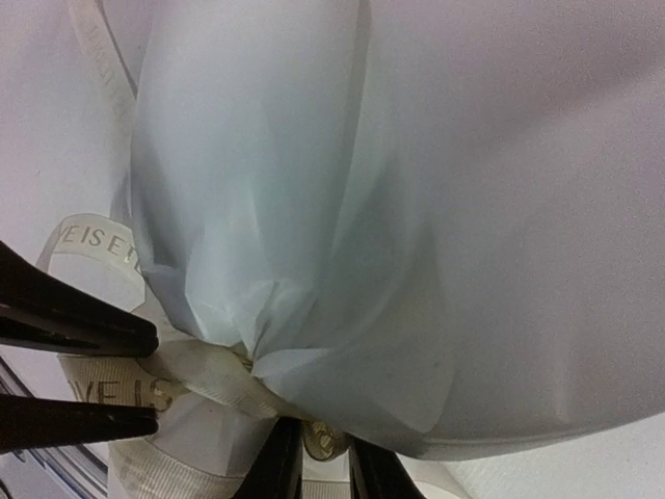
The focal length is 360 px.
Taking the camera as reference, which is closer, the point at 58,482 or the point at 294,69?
the point at 294,69

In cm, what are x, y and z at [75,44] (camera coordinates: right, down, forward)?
(-15.7, -12.9, 16.1)

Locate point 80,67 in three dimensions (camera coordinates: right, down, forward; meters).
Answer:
(-0.147, -0.110, 0.161)

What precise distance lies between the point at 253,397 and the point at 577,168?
127 millimetres

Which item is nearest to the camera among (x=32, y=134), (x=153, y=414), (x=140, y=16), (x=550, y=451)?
(x=153, y=414)

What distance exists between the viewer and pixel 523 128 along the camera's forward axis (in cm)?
10.6

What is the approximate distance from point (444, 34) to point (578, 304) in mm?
109

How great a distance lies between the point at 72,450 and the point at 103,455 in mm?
43

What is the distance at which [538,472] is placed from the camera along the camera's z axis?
0.120 metres

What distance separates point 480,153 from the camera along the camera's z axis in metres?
0.113

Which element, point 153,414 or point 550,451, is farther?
point 550,451

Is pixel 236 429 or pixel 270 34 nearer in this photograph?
pixel 236 429

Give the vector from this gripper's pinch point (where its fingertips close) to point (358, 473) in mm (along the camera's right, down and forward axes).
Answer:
(6, 0, -23)

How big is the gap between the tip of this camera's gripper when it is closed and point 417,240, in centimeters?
6.9

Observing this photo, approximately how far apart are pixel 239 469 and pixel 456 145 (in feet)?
0.390

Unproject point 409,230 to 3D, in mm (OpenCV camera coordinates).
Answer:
(30, -7, 123)

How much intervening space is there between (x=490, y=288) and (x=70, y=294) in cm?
12.6

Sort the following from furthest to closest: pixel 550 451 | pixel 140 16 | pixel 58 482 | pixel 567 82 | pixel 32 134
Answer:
1. pixel 58 482
2. pixel 32 134
3. pixel 140 16
4. pixel 550 451
5. pixel 567 82

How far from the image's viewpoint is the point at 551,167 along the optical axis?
105 millimetres

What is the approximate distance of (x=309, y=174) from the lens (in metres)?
0.125

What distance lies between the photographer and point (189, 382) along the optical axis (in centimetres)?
8.1

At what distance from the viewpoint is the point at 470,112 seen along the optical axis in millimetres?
111

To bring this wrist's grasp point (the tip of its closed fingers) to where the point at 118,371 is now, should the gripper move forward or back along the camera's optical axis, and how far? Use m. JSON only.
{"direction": "back", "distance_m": 0.020}

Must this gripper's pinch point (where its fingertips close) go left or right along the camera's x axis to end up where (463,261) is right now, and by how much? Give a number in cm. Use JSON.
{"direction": "right", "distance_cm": 4.7}

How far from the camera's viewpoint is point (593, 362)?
0.354 ft

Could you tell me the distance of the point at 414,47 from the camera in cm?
11.2
